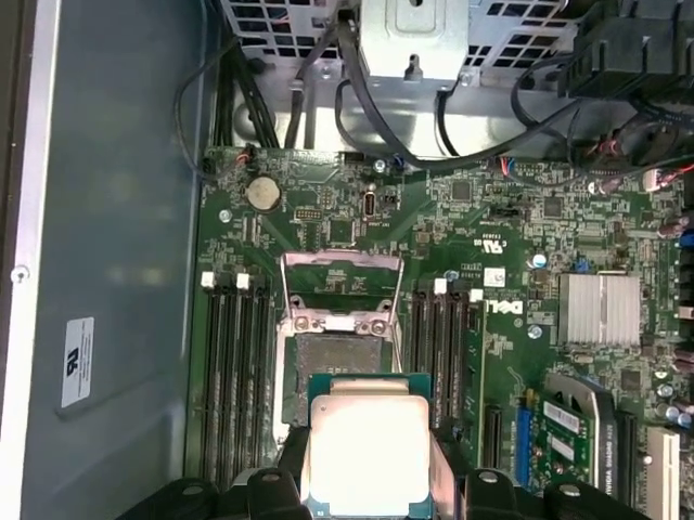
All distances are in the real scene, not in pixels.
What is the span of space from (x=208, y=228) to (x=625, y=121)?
0.870ft

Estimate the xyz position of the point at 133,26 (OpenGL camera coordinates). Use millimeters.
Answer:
(-86, 98, -173)

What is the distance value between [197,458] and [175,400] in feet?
0.136

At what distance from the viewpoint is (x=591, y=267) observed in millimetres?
267

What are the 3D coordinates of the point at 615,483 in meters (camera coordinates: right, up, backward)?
(0.123, -0.100, -0.194)

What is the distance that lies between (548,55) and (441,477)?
0.254m

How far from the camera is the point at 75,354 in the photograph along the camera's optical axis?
15.1cm

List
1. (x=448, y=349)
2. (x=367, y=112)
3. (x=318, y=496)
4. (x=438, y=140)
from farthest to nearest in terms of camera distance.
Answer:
(x=438, y=140)
(x=448, y=349)
(x=367, y=112)
(x=318, y=496)

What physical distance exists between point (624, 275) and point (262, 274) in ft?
0.738

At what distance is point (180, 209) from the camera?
0.243 meters

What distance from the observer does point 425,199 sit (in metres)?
0.269

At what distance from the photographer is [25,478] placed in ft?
0.386

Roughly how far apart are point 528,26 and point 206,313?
24.8 cm

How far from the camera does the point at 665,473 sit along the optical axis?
0.818 ft

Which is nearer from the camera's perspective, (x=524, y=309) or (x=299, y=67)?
(x=524, y=309)

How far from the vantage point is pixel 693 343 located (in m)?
0.265

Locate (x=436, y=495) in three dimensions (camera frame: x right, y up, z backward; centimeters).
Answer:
(2.9, -7.4, -13.8)

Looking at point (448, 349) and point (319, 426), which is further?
point (448, 349)

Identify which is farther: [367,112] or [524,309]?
[524,309]

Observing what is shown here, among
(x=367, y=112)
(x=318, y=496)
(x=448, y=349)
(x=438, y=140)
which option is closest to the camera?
(x=318, y=496)

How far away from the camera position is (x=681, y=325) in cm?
26.5

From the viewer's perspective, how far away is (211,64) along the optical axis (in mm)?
252

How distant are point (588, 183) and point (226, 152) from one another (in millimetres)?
230
